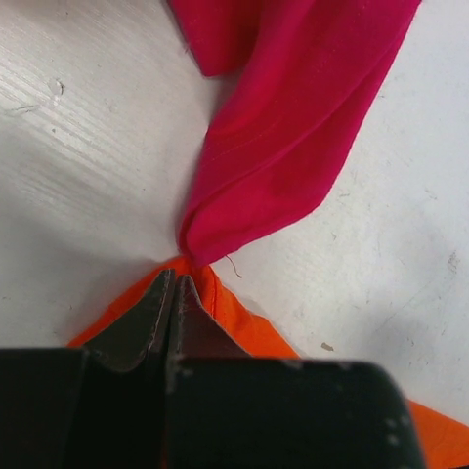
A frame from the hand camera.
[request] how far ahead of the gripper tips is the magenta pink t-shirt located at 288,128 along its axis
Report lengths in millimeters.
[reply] Around 45 mm to go.
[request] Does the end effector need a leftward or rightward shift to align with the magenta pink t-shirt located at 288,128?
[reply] Should be right.
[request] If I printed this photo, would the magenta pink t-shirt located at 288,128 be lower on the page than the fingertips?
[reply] No.
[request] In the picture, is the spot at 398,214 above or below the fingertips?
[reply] The spot at 398,214 appears above the fingertips in the picture.
